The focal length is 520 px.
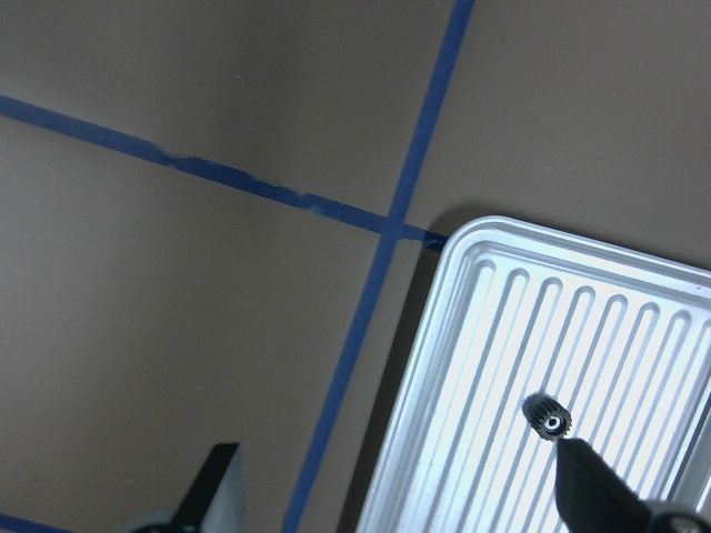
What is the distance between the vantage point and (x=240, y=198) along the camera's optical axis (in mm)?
279

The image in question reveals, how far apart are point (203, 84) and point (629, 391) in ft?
0.973

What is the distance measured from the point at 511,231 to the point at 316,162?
113mm

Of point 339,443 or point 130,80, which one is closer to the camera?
point 130,80

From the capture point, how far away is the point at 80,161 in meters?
0.273

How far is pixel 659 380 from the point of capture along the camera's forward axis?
12.02 inches

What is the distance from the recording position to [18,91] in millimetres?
266

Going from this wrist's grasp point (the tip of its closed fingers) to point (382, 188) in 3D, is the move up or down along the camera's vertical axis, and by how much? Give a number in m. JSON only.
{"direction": "up", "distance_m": 0.100}

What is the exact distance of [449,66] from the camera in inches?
10.67

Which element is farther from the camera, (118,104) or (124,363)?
(124,363)

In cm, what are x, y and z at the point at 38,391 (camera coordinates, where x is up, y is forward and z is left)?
(-7.2, 29.5, 18.3)

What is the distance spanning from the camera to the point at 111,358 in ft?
0.963

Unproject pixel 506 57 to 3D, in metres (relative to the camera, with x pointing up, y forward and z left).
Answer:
(0.110, 0.271, -0.078)

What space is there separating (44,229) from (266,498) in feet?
0.653

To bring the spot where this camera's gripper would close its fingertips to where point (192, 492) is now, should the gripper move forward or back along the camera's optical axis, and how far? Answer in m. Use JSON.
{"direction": "back", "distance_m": 0.041}

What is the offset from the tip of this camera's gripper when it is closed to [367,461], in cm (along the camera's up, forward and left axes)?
(-5.9, 14.9, 0.6)

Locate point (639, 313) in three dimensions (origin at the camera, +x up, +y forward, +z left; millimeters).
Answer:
(-27, 297, -162)

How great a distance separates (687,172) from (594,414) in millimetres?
148

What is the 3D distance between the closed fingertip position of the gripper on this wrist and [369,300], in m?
0.137

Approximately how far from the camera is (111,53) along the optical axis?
26.4 centimetres

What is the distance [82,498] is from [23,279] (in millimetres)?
136

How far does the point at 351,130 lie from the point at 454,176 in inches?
2.40

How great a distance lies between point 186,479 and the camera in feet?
1.011

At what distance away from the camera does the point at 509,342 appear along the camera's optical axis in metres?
0.298

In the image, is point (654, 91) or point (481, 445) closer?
point (654, 91)
